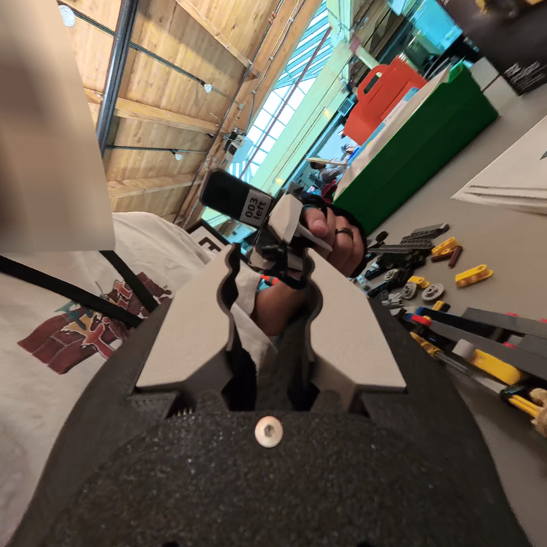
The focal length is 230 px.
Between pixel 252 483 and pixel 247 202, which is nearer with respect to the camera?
pixel 252 483

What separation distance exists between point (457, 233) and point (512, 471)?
0.210 m

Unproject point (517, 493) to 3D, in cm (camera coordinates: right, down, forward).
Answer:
(9.7, 8.7, 9.1)

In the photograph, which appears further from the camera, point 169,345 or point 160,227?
point 160,227

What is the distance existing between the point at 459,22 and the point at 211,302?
20.25 inches

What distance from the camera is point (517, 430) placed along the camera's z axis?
10.4 centimetres

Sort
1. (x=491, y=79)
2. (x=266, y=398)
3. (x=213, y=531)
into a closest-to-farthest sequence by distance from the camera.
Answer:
(x=213, y=531) < (x=266, y=398) < (x=491, y=79)

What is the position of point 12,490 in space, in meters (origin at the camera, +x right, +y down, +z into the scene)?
(-0.180, 0.150, 0.159)

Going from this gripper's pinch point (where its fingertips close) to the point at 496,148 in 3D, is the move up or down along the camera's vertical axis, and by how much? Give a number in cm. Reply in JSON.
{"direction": "up", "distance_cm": 14.7}

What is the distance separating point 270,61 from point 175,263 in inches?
208.55

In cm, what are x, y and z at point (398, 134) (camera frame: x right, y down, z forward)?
(21.3, -23.7, 39.1)

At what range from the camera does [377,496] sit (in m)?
0.041

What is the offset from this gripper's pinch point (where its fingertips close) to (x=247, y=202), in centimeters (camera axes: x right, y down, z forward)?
(-3.0, -6.9, 12.1)

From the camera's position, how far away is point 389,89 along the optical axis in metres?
1.090

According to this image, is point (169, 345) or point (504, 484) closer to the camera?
point (169, 345)

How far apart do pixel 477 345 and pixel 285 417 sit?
0.426 ft

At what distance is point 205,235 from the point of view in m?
0.883

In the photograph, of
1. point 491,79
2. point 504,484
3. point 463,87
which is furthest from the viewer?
point 491,79

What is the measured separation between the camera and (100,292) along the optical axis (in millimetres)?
252

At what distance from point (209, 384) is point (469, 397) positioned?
5.75 inches

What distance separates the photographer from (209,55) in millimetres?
3458

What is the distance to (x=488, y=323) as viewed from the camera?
0.126m

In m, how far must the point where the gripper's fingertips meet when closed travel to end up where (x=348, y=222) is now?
0.143

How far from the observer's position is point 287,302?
0.443 meters

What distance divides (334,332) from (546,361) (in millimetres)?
92

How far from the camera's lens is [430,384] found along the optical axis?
0.205 feet

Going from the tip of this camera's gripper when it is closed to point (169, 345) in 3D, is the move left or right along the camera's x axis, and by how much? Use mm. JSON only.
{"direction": "left", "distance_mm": 32}
